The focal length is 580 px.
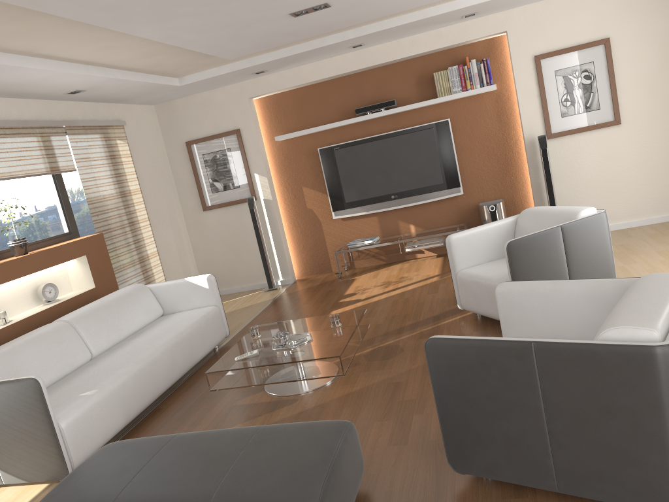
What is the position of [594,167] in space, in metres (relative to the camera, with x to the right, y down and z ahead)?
(2.79, -0.90, 6.20)

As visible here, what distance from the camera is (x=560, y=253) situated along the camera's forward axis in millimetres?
3944

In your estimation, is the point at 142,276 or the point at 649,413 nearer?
the point at 649,413

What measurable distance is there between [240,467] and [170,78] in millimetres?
4796

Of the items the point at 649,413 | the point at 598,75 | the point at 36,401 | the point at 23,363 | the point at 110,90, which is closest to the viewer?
the point at 649,413

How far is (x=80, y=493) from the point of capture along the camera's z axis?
7.79 ft

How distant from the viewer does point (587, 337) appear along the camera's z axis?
2.67 m

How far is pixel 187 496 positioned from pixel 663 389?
1705 millimetres

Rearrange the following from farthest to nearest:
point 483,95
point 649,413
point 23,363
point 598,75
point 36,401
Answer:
point 483,95 > point 598,75 > point 23,363 > point 36,401 > point 649,413

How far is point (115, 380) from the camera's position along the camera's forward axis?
3695 millimetres

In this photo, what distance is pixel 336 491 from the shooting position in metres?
2.17

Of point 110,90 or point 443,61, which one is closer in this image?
point 110,90

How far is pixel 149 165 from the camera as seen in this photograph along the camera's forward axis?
687 cm

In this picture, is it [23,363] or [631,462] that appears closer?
[631,462]

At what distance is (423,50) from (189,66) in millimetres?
2520

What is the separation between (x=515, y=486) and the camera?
2355mm

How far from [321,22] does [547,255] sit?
2584 millimetres

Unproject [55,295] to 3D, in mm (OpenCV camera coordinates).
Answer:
(-2449, 388, 5092)

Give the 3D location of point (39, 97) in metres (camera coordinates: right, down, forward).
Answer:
(-2.64, -1.38, 5.18)

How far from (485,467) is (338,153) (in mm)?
5076

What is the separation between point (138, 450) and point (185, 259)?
4.82m

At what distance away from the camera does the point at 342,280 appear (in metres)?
6.81

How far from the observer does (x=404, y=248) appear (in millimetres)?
6910
